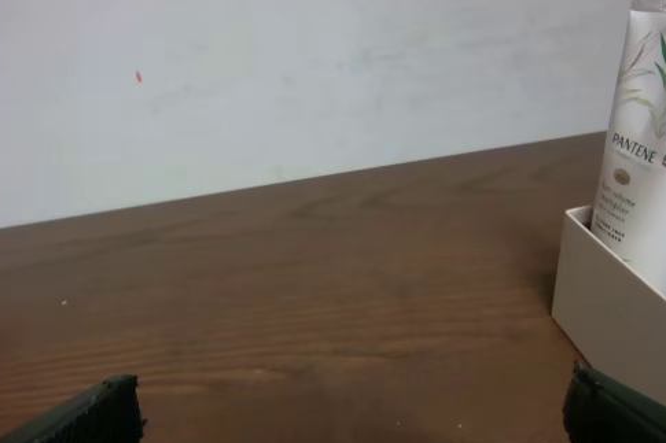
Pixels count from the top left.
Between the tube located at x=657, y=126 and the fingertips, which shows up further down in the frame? the fingertips
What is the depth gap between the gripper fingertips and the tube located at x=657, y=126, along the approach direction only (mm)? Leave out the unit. 150
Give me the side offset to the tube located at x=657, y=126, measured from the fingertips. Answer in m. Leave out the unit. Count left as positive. -0.155
